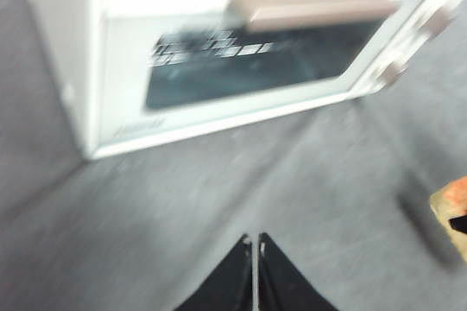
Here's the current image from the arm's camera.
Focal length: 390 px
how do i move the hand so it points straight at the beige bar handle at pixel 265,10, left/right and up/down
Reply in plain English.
Move 0.6 cm to the right and 6.8 cm up to align with the beige bar handle at pixel 265,10.

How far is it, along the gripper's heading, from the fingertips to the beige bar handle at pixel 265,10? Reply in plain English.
13.9 cm more.

